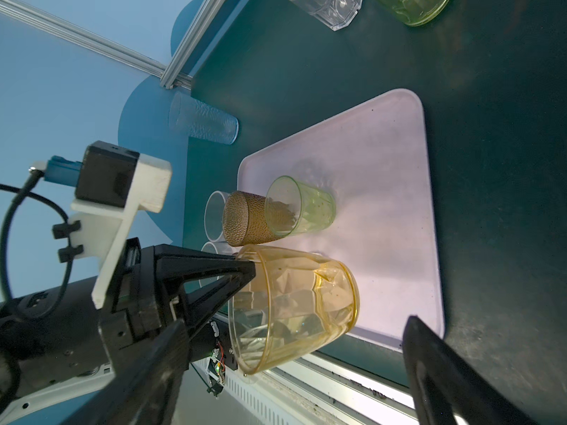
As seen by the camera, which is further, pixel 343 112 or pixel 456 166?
pixel 343 112

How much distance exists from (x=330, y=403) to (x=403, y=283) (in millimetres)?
190

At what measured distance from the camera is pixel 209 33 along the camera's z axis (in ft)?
2.20

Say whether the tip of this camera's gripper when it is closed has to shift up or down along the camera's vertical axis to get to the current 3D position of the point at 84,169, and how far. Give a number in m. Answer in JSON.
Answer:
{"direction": "up", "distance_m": 0.068}

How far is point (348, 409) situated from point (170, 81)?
95.0 cm

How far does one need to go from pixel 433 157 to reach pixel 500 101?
2.65 inches

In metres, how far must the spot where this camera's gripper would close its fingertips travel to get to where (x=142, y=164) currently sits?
0.13

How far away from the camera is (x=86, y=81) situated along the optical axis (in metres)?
0.70

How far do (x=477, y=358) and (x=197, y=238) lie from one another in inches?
25.79

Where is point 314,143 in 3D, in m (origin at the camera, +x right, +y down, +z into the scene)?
(0.049, -0.105, 0.375)

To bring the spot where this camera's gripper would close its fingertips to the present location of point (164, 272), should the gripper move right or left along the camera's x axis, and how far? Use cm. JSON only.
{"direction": "left", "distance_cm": 8.7}

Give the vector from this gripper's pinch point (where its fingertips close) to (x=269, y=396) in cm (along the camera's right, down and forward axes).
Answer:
(-2.5, 24.2, 32.3)

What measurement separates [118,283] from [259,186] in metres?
0.34

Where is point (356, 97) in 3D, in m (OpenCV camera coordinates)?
(0.102, -0.152, 0.323)

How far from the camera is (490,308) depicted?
0.21m

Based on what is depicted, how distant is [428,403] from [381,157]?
249mm

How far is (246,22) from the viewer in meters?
0.59

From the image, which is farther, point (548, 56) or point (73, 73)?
point (73, 73)

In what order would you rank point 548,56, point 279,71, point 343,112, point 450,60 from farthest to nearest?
point 279,71, point 343,112, point 450,60, point 548,56

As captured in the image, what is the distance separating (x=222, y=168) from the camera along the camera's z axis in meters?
0.62

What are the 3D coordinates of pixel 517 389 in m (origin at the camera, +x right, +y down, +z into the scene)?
(0.185, 0.131, 0.194)

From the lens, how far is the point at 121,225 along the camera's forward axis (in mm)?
156

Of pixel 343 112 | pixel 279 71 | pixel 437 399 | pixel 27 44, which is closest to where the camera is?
pixel 437 399

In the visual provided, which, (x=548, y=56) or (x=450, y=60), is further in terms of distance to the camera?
(x=450, y=60)

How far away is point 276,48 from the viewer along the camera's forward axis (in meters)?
0.48

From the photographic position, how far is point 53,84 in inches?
26.03

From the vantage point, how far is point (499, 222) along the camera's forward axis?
20.4 cm
